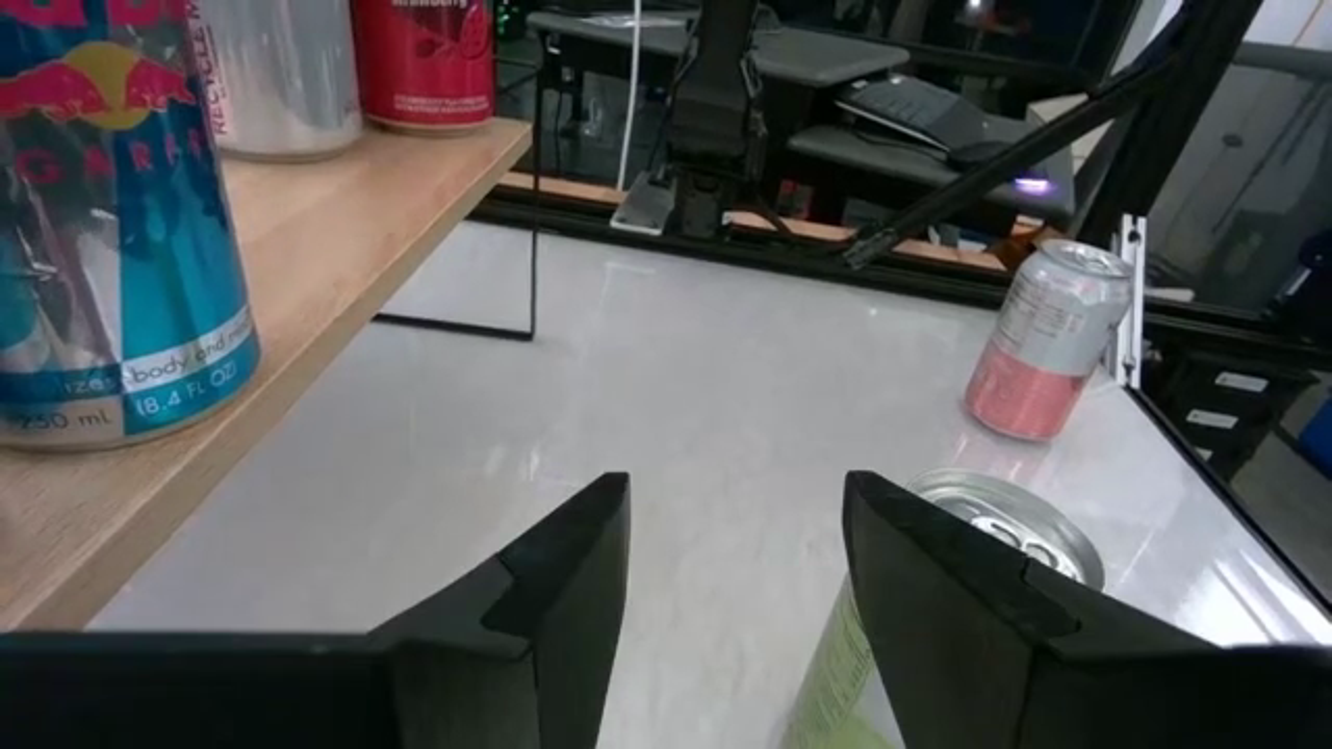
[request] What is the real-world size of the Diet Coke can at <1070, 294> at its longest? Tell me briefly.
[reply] Around 12.6 centimeters long.
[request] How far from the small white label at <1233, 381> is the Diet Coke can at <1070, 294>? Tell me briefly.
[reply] Around 37.3 centimeters, point to point.
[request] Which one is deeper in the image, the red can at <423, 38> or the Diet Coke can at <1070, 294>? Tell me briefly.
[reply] The more distant is the Diet Coke can.
